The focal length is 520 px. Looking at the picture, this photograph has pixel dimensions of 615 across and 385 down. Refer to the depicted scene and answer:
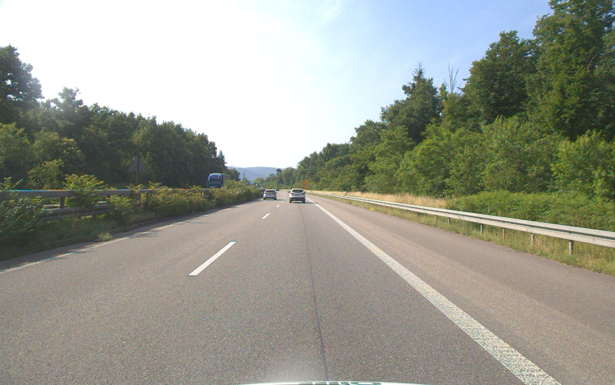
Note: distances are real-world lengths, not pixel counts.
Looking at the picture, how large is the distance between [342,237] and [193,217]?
1315 cm

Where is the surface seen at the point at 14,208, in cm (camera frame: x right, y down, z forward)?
(-723, 44, 1255)

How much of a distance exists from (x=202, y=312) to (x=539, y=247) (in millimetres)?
9798

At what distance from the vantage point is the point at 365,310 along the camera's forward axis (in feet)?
22.0

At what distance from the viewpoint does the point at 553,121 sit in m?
38.6

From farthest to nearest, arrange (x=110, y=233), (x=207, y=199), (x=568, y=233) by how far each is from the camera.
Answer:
1. (x=207, y=199)
2. (x=110, y=233)
3. (x=568, y=233)

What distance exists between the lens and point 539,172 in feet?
101

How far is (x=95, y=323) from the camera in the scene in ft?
19.3

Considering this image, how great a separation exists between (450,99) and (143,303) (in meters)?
61.4

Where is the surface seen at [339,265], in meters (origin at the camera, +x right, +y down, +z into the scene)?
(0.55, 1.49, 10.58)

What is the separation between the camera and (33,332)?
5509mm

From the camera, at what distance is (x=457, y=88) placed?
62765mm

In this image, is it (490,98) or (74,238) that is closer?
(74,238)

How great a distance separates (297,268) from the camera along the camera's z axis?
10.2m

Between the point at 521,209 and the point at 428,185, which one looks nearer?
the point at 521,209

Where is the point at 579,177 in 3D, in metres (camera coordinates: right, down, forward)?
(13.58, -0.58, 26.27)

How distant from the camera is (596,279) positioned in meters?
9.38

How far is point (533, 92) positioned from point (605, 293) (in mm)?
48740

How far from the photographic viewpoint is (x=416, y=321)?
6.23 m

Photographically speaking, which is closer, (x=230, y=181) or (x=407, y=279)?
(x=407, y=279)

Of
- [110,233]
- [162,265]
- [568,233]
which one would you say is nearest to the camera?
[162,265]

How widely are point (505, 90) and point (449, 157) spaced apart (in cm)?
1373

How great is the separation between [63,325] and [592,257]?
407 inches
